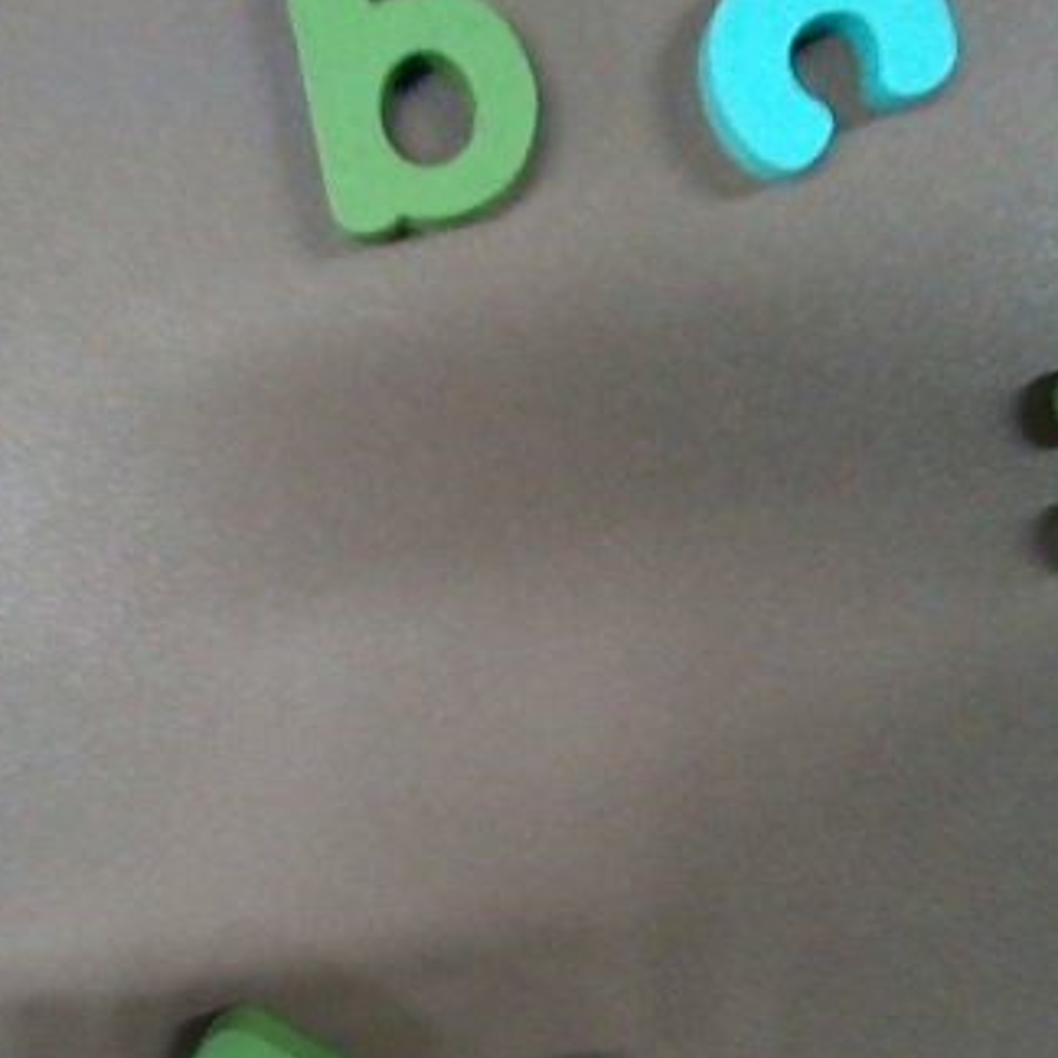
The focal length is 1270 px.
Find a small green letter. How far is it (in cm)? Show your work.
Position in the image: (357, 44)
Endpoints: (308, 90), (519, 46)
Apparent span = √((519 − 308)² + (90 − 46)²) = 216 px
Real span ≈ 2.3 cm
Depth = focal length × real span ÷ apparent span = 1270 × 2.3 ÷ 216 = 13.5 cm
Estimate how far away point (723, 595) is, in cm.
14.8
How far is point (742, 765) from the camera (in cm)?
15.1
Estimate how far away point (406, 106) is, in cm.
14.2
